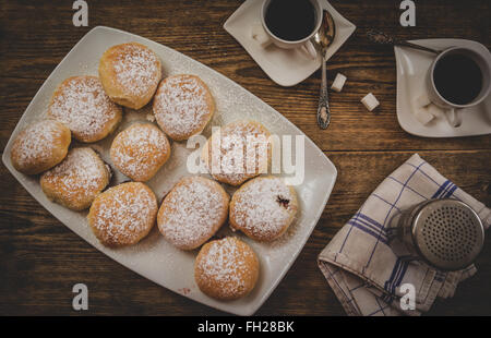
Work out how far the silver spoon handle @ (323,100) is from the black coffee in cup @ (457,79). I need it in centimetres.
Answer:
14.3 centimetres.
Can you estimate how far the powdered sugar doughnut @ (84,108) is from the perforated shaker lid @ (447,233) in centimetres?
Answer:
40.2 centimetres.
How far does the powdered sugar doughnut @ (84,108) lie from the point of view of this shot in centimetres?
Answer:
38.2 centimetres.
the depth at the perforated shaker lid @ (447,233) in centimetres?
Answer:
35.7 centimetres.
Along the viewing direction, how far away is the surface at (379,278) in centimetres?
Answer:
38.7 centimetres.
